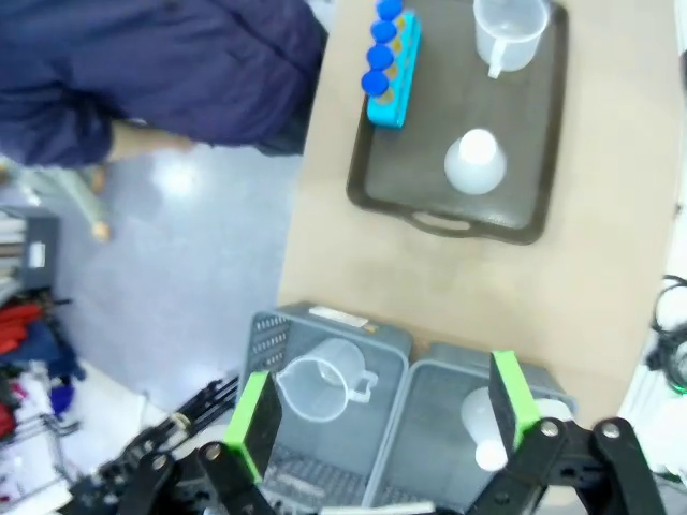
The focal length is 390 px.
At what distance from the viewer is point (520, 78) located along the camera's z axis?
490 mm

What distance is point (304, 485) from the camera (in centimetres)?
57.2

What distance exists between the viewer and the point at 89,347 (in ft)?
7.01

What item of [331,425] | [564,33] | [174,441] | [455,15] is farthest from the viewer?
[174,441]

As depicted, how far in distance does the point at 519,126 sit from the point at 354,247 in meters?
0.31

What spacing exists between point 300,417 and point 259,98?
1.825 ft

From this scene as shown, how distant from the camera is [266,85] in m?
0.60

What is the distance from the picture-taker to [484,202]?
528mm

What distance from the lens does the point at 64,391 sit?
2157 millimetres

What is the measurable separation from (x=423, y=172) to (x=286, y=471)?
534 mm

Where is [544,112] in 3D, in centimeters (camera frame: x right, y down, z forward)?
(28.7, -21.9, 48.5)

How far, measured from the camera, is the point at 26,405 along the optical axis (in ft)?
6.90

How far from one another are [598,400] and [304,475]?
1.641ft

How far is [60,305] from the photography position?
2.11 m

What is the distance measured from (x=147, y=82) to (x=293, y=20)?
26.6cm

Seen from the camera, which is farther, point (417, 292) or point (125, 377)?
point (125, 377)

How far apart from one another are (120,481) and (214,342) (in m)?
0.98

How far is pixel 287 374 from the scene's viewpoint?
20.29 inches

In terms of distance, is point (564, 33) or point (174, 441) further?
point (174, 441)

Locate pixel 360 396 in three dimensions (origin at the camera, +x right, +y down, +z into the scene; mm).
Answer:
(19, 180, 508)

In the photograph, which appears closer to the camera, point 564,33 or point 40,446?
point 564,33

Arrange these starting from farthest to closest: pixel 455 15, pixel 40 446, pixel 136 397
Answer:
1. pixel 40 446
2. pixel 136 397
3. pixel 455 15

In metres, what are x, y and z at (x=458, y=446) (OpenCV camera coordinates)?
(0.182, 0.296, 0.565)
